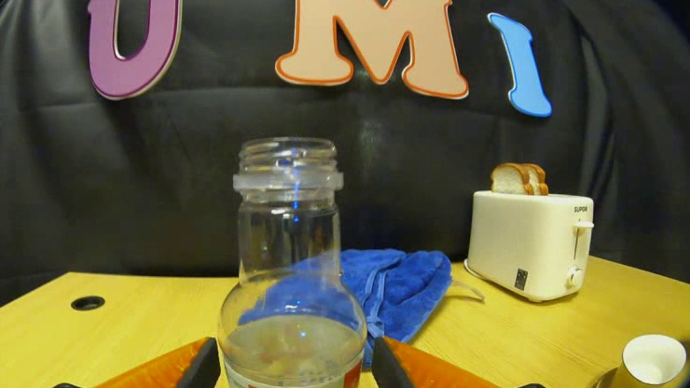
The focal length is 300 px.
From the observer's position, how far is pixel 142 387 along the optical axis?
0.227 ft

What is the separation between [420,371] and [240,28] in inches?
19.86

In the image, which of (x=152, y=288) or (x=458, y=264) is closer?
(x=152, y=288)

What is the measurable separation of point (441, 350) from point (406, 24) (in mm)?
546

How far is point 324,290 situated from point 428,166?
1.361 feet

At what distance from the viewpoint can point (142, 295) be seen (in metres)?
0.321

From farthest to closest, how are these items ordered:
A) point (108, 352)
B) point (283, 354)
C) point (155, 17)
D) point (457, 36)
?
point (457, 36) > point (155, 17) > point (108, 352) > point (283, 354)

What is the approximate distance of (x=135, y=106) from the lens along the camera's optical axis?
352mm

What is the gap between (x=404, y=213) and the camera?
1.574 feet

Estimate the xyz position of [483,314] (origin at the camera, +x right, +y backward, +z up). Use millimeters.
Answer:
(175, -309, -159)

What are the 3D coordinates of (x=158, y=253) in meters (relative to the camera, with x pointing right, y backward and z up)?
(-0.286, -0.387, -0.100)

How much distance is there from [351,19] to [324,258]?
0.478 meters

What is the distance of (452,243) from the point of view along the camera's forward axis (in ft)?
1.685

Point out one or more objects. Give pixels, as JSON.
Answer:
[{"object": "teacup", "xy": [646, 365]}, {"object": "clear water bottle", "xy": [293, 315]}]

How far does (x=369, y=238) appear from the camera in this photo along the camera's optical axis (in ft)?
1.554

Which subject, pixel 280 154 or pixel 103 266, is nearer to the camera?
pixel 280 154

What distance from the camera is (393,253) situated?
1.390ft

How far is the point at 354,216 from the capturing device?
461 mm
